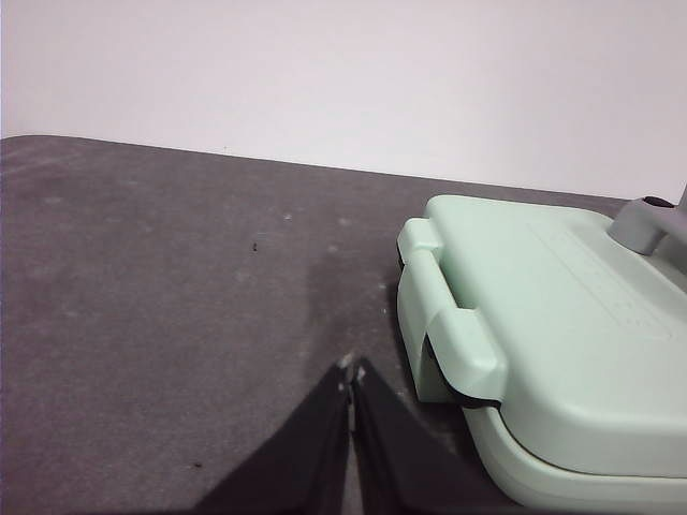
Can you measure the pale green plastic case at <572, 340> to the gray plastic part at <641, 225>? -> 15.1 cm
